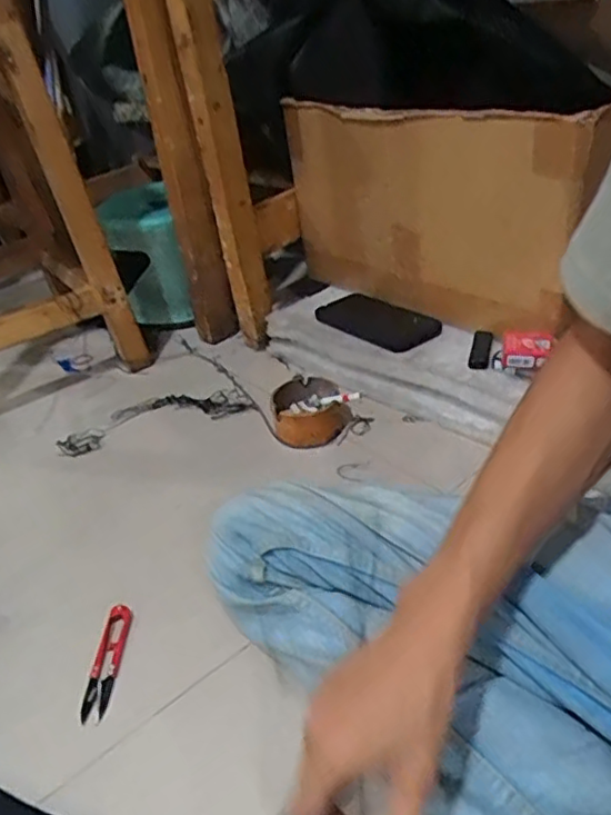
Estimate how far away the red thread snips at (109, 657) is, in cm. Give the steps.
Edge pixels: (121, 604), (85, 724)
True size ~ 10.3 cm
Size in pixels = sqrt((121 - 85)**2 + (724 - 604)**2) = 125 px
Focal length ~ 690 px
Depth = focal length * true size / size in pixels = 690 * 10.3 / 125 = 56.9 cm
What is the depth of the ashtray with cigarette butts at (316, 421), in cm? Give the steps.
Edge pixels: (271, 412), (351, 412)
True size ~ 9.3 cm
Size in pixels = 351 - 271 = 80 px
Depth = focal length * true size / size in pixels = 690 * 9.3 / 80 = 80.2 cm
